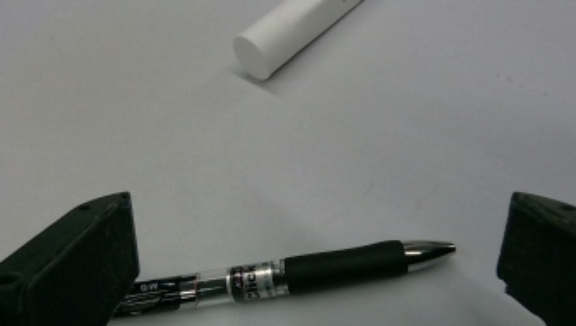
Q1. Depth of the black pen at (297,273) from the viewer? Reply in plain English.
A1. Roughly 119 mm from the viewpoint.

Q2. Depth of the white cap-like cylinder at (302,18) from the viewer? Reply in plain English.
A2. Roughly 188 mm from the viewpoint.

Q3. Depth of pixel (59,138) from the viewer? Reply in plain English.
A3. Roughly 194 mm from the viewpoint.

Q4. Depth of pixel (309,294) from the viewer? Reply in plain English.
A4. Roughly 124 mm from the viewpoint.

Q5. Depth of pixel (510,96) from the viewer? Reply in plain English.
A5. Roughly 158 mm from the viewpoint.

